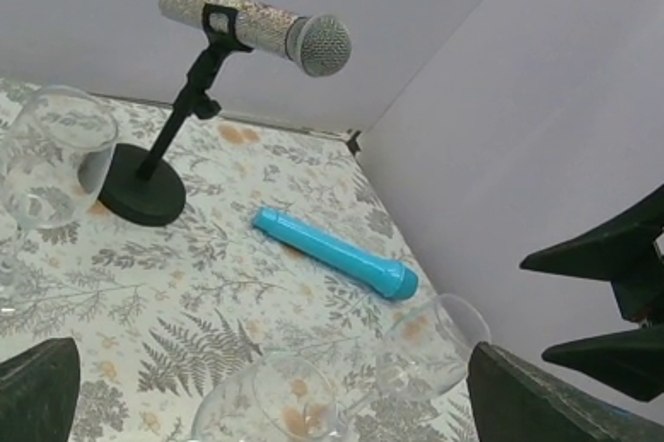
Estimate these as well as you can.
Sideways move to line up with the silver microphone at (314, 43), please. (in millimetres) Use a full sentence. The side offset from the fingertips to the silver microphone at (314, 43) works out to 27 millimeters to the right.
Forward distance along the gripper's pointing direction, fingertips to the silver microphone at (314, 43) in millimetres? Use a full sentence. Ignoring sideways offset, the silver microphone at (314, 43) is ahead of the fingertips along the gripper's axis by 413 millimeters.
